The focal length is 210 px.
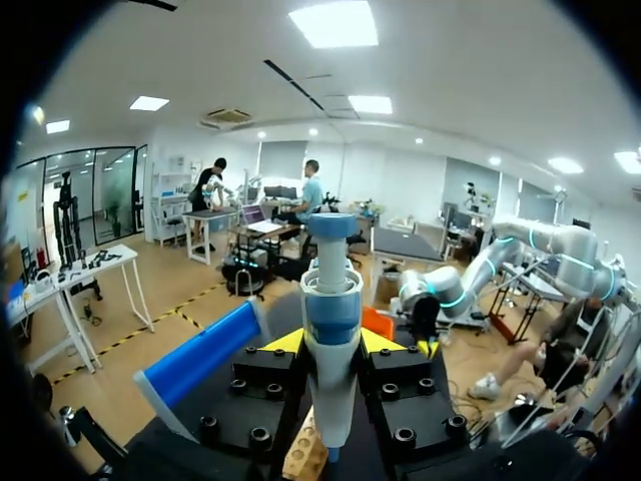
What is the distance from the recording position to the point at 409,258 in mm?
1842

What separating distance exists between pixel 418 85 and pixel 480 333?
294.7 centimetres

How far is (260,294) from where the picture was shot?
7.728ft

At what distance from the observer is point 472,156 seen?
3723 mm

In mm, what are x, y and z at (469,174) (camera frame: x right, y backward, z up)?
(3491, -4316, 1925)

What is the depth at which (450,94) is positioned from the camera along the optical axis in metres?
1.71

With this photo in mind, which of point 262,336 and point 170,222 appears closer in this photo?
point 262,336

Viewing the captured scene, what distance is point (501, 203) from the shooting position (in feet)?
13.83

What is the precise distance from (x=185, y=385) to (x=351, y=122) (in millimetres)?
4097

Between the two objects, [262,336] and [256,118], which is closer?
[262,336]

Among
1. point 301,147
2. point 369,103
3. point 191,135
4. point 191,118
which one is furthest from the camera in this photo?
point 301,147

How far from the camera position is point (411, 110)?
254.2cm

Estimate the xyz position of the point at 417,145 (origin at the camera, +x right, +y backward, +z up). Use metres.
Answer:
(1.981, -4.198, 2.425)

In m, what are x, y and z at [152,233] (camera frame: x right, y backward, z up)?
(-3.806, -3.347, 0.362)

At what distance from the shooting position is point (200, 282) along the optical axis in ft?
7.74

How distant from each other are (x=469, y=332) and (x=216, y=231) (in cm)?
524.0

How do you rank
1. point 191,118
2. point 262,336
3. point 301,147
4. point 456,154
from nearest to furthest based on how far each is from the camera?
point 262,336, point 191,118, point 456,154, point 301,147

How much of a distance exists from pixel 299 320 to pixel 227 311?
1528mm

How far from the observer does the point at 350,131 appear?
13.285ft

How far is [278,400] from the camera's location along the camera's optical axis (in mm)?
62

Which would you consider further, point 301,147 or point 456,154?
point 301,147

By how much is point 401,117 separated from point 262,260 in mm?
3139

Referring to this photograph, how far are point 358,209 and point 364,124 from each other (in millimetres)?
1718
